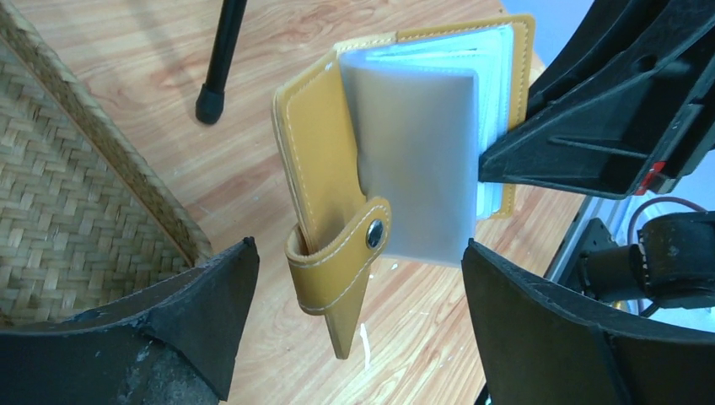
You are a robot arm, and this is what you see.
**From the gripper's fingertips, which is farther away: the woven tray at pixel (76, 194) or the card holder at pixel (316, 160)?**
The woven tray

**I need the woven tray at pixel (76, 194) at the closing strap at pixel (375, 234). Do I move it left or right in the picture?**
Right

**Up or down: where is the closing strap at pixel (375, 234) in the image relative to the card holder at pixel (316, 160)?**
Down

